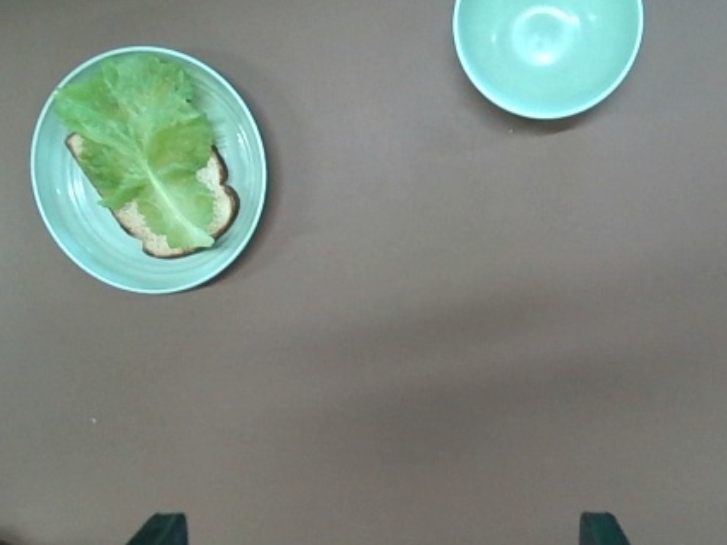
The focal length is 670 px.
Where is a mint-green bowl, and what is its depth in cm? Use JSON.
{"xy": [549, 4], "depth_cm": 50.8}
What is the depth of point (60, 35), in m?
0.555
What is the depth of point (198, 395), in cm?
58.5
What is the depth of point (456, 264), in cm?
55.3
